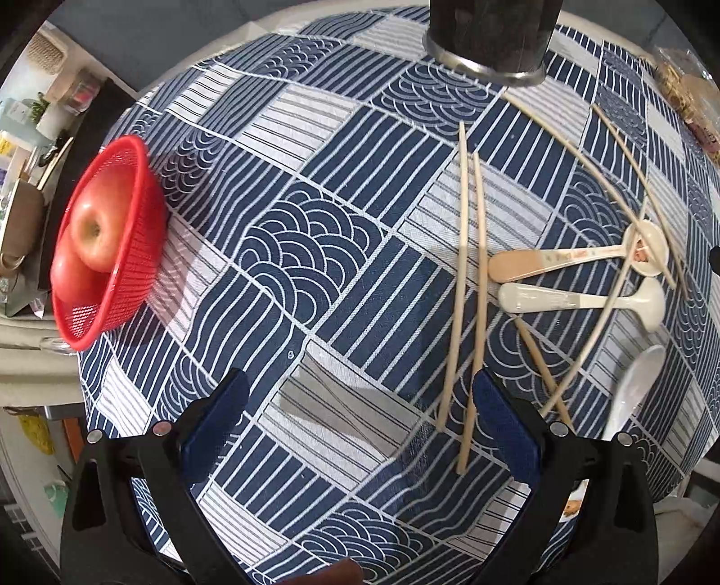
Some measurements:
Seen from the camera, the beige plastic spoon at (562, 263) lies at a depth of 4.8 inches.
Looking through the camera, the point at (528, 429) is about 2.6 inches away.
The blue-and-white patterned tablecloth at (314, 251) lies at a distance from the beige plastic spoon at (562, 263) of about 5.5 inches.
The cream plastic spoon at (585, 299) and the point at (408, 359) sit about 4.3 inches from each other.
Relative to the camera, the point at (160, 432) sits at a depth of 2.4 inches.
